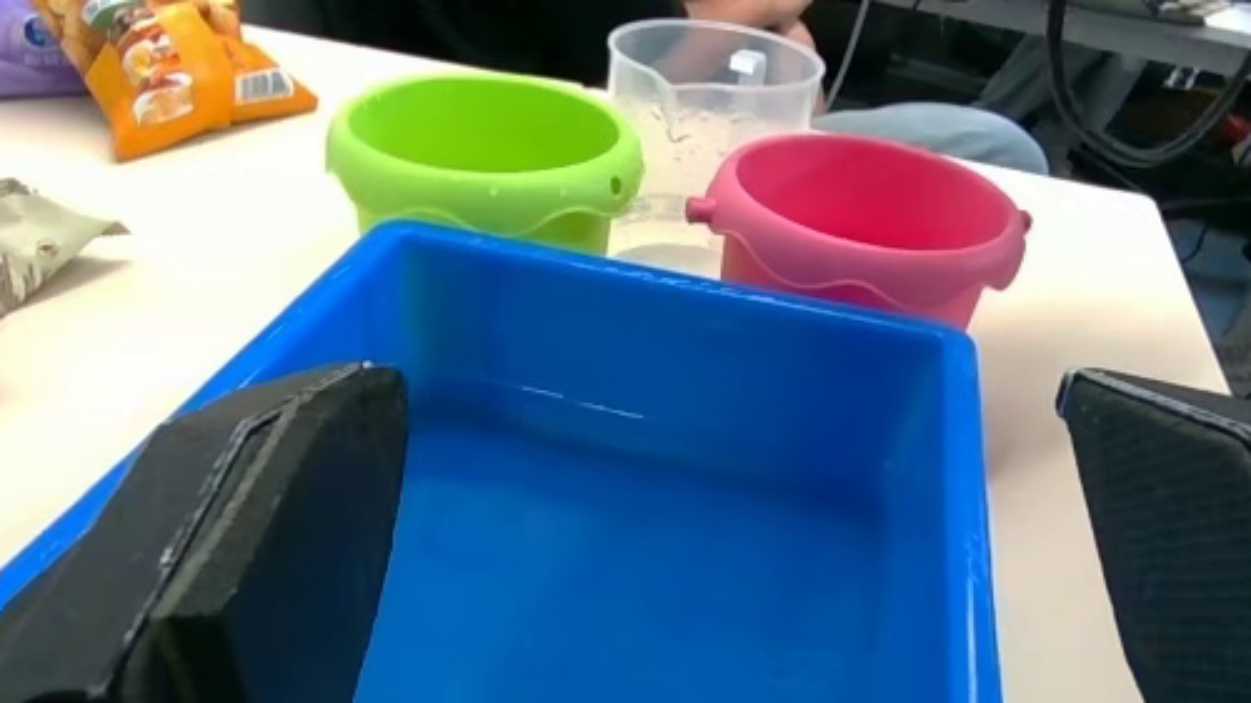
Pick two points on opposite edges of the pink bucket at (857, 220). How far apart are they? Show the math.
Actual size ≈ 11.2 cm
Edges: (709, 191), (1021, 254)
Size in pixels = √((1021 - 709)² + (254 - 191)²) = 318 px
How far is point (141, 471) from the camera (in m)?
0.066
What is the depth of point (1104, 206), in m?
0.618
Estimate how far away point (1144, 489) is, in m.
0.083
